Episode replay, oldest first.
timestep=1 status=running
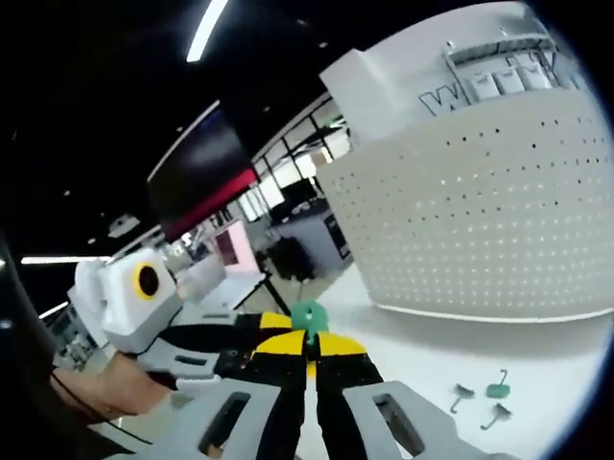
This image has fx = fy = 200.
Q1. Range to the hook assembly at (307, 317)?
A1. ~12.7 centimetres

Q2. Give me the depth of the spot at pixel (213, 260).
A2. ~391.5 centimetres

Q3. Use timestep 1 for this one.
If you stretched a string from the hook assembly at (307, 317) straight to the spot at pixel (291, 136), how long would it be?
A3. ~484.4 centimetres

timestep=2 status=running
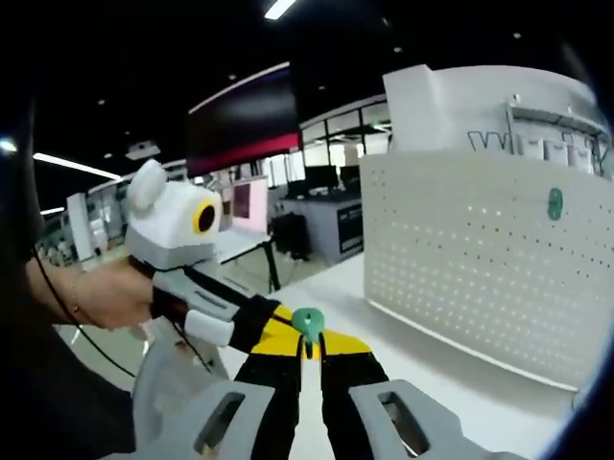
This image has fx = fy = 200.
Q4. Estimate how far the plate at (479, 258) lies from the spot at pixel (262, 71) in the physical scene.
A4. ~83.6 centimetres

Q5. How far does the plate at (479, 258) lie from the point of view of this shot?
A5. ~24.6 centimetres

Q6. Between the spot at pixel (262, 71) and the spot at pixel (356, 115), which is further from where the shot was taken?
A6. the spot at pixel (356, 115)

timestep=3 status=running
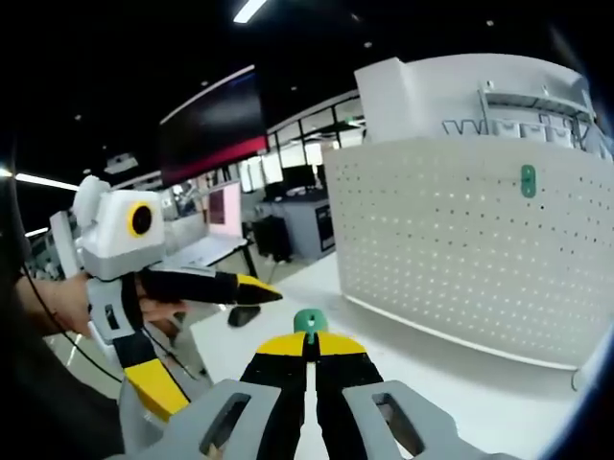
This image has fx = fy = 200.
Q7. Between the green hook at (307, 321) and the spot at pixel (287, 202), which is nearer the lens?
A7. the green hook at (307, 321)

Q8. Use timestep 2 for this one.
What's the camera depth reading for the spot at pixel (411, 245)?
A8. ~36.5 centimetres

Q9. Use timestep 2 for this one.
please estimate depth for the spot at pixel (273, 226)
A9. ~294.9 centimetres

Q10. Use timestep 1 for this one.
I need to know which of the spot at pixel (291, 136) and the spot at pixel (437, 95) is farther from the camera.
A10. the spot at pixel (291, 136)

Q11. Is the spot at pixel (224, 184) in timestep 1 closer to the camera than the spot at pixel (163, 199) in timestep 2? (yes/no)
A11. no

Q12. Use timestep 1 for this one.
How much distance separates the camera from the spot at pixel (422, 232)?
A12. ~30.4 centimetres

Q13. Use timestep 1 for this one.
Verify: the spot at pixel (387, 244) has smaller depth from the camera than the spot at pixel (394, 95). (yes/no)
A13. yes

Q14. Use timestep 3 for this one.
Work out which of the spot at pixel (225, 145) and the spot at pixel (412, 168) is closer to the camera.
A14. the spot at pixel (412, 168)

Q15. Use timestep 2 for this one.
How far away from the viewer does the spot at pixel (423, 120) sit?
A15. ~201.4 centimetres

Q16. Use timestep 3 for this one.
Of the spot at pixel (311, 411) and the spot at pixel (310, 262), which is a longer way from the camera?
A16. the spot at pixel (310, 262)

